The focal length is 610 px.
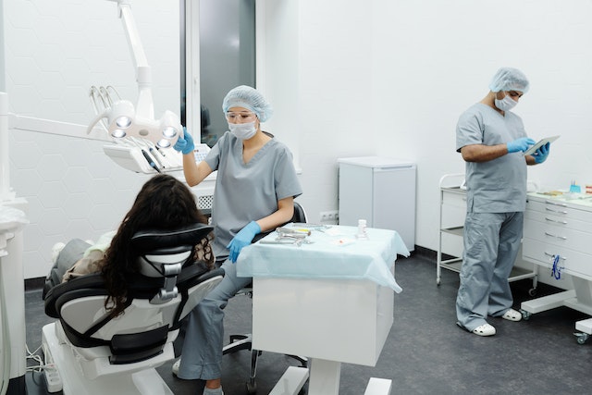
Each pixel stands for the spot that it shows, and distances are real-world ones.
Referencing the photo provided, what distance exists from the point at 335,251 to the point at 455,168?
103 inches

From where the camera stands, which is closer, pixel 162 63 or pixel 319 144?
pixel 162 63

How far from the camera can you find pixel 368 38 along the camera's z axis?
5.12 meters

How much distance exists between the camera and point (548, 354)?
309 cm

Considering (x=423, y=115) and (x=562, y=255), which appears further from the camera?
(x=423, y=115)

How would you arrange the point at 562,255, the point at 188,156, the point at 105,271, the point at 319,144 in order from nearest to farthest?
the point at 105,271 < the point at 188,156 < the point at 562,255 < the point at 319,144

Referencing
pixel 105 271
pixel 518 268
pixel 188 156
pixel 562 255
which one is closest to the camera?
pixel 105 271

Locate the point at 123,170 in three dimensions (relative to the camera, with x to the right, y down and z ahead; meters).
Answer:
(-1.18, -0.18, 4.18)

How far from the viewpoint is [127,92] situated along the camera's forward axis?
4117mm

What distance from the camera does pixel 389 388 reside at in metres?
2.57

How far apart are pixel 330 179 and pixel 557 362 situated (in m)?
2.49

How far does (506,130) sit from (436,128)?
1.26m

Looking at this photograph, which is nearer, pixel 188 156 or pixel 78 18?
pixel 188 156

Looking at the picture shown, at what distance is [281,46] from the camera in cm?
491

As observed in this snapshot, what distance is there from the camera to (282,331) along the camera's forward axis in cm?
221

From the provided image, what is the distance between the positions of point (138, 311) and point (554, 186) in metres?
2.86

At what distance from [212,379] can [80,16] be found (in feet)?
8.58

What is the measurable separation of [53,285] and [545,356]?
2354 millimetres

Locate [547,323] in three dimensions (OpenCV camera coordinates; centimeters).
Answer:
(145, 72, 351)

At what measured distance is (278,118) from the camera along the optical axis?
5051 mm

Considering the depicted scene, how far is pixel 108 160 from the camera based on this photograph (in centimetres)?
413

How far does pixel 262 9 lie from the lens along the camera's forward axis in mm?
4992

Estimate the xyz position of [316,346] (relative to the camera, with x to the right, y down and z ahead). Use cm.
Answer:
(7, 53, 218)
